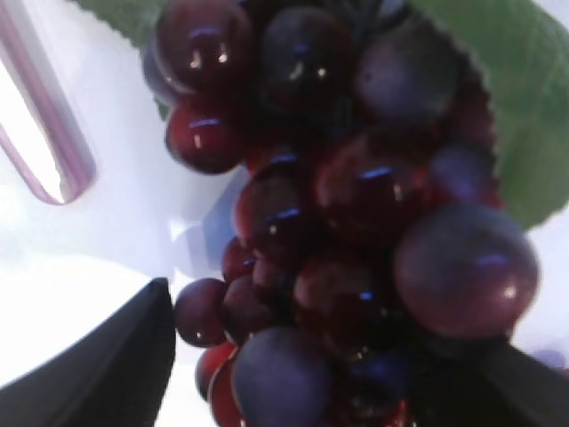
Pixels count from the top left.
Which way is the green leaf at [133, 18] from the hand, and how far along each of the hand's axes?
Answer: 33mm to the left / 69mm up / 7mm forward
